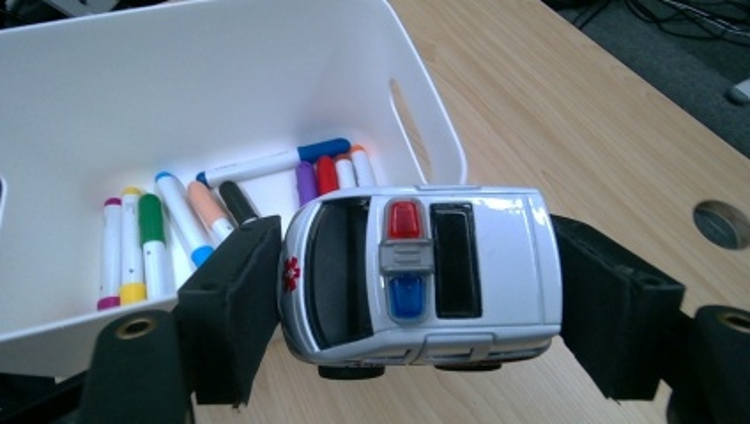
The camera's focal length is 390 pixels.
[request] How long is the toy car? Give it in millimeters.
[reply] 61
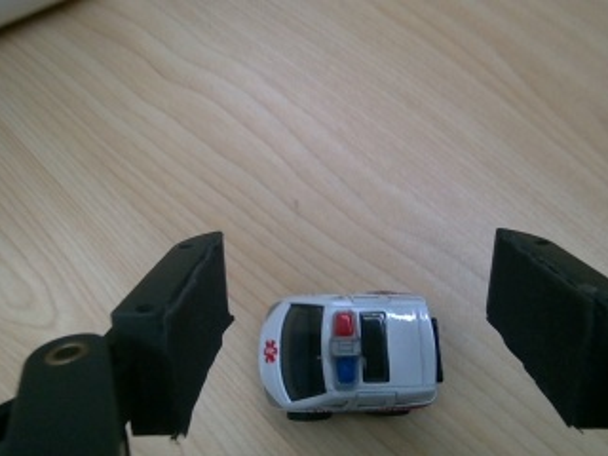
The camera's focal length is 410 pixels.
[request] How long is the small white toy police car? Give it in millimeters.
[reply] 57
